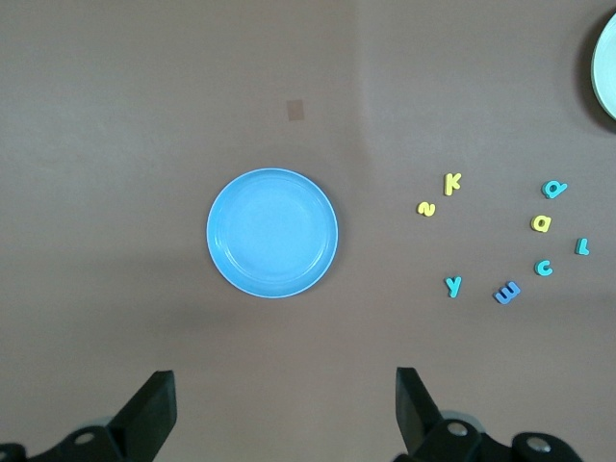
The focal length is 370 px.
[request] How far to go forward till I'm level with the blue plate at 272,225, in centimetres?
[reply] 42.1
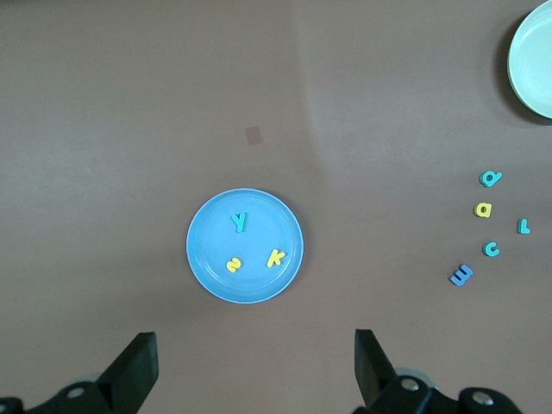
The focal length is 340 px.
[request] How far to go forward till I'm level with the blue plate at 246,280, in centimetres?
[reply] 41.7
